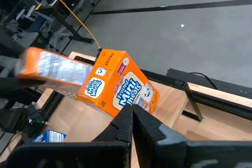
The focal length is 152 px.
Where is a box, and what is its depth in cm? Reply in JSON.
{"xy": [55, 70], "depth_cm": 21.6}
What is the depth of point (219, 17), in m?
1.429
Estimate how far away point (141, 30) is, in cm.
195.5
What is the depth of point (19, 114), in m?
0.561
